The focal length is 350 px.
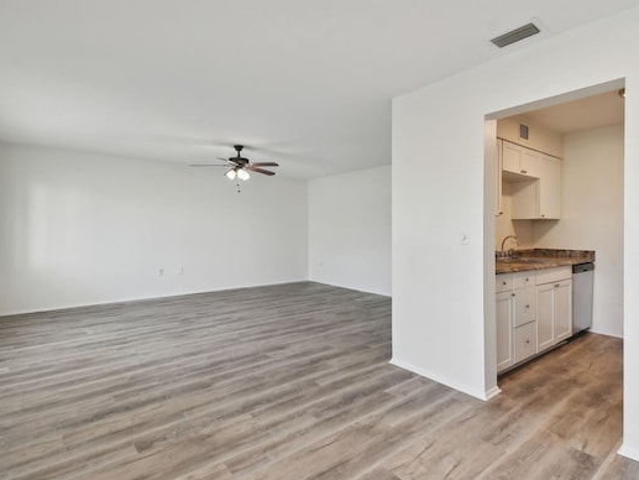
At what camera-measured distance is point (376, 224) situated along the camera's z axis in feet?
23.4

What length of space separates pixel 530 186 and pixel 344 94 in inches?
104

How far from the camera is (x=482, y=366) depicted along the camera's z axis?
106 inches

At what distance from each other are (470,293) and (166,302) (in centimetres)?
532

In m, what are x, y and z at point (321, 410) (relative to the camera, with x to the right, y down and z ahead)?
(0.02, 1.22, 2.59)

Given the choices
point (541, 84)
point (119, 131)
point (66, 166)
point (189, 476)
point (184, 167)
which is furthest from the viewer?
point (184, 167)

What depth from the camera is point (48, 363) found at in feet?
11.7

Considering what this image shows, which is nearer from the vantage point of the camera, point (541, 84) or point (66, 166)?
point (541, 84)

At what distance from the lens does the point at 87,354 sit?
3.80 meters

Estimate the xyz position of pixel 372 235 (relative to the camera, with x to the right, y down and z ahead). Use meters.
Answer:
(1.10, -0.10, 7.21)

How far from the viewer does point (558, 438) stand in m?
2.17

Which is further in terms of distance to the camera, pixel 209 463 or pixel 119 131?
pixel 119 131

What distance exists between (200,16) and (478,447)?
119 inches

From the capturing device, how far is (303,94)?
10.7ft

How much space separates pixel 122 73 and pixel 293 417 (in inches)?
116

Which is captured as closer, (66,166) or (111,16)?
(111,16)

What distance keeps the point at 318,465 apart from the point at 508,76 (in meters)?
2.82

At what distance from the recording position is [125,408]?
267cm

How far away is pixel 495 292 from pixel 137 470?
268 centimetres

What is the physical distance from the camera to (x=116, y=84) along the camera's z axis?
3.10m

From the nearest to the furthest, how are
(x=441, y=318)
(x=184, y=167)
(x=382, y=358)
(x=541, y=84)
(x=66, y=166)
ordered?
(x=541, y=84) < (x=441, y=318) < (x=382, y=358) < (x=66, y=166) < (x=184, y=167)

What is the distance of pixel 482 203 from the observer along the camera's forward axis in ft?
8.68

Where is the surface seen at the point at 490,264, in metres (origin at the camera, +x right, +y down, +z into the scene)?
(1.34, 0.19, 2.73)
